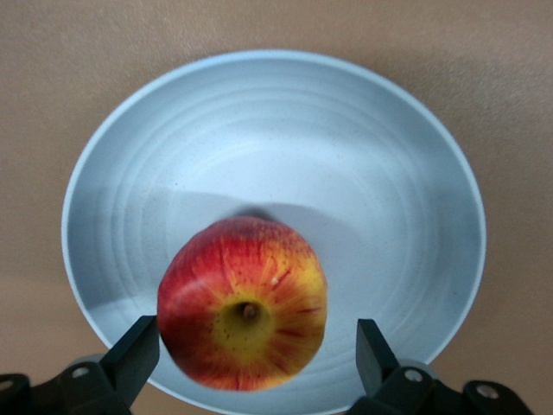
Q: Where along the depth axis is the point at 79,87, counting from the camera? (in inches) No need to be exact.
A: I'd say 6 inches.
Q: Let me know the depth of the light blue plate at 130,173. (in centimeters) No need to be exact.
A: Around 16 centimeters.
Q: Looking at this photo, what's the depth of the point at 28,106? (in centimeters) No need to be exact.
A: Somewhere near 16 centimeters.
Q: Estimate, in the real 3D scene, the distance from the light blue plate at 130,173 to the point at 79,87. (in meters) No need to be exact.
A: ~0.05 meters
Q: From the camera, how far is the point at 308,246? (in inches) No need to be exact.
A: I'd say 6 inches.
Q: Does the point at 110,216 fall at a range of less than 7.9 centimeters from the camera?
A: no
